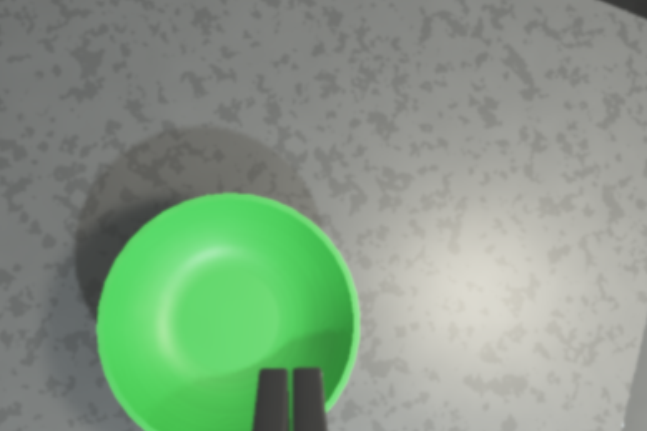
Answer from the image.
- Report the distance the bowl seen at (223, 318) lies ahead of the fingertips along the gripper's heading.
- 22.0 cm.
- Looking down from my wrist, is the bowl seen at (223, 318) off to my left?
- Yes.
